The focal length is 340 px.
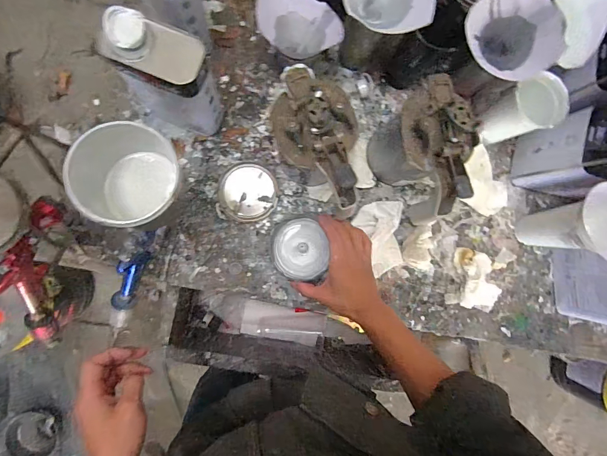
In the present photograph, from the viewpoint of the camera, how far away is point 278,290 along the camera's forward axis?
569mm

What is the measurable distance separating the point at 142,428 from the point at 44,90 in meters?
0.516

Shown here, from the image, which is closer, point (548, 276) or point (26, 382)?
point (548, 276)

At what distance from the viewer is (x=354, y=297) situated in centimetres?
47.7

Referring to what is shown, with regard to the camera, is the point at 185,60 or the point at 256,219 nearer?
the point at 185,60

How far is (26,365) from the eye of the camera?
124.1 cm

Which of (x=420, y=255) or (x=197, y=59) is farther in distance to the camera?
(x=420, y=255)

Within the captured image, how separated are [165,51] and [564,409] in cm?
191.2

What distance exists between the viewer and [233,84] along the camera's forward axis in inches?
22.61

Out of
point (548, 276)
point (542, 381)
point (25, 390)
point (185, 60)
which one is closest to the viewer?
point (185, 60)

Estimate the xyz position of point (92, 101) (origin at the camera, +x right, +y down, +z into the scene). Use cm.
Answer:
(-34.0, -20.4, 55.0)

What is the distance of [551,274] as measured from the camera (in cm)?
63.4

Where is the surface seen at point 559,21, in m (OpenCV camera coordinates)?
(0.330, -0.265, 0.441)

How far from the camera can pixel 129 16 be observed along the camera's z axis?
1.207ft

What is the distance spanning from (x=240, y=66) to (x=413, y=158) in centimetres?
33.3

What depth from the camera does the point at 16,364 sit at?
3.994ft

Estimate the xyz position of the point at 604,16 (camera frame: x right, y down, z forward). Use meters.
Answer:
(0.433, -0.303, 0.492)

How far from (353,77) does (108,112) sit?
0.412 metres

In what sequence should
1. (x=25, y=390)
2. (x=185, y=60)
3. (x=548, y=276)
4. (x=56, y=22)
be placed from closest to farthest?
1. (x=185, y=60)
2. (x=56, y=22)
3. (x=548, y=276)
4. (x=25, y=390)

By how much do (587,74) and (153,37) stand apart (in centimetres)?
61.2

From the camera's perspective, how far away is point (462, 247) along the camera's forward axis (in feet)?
2.014

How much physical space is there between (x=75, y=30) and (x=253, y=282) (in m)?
0.494

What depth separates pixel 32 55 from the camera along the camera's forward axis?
0.537m
